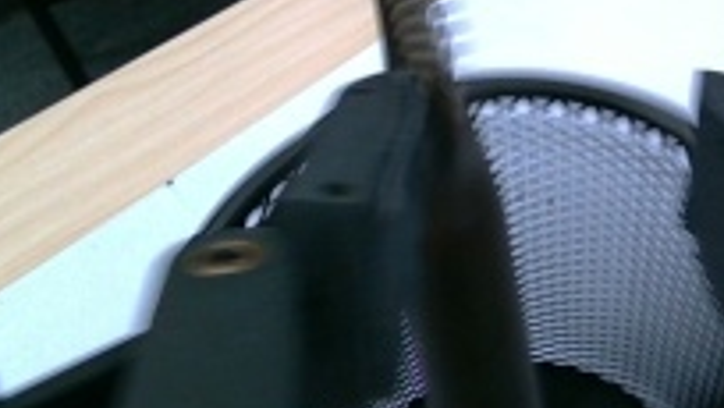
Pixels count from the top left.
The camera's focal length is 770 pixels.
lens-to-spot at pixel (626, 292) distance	156 mm
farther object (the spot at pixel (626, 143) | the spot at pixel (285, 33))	the spot at pixel (285, 33)
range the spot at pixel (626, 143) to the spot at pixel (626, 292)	42 mm
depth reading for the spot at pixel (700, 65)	257 mm
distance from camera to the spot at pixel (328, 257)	76 mm
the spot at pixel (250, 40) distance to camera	348 mm
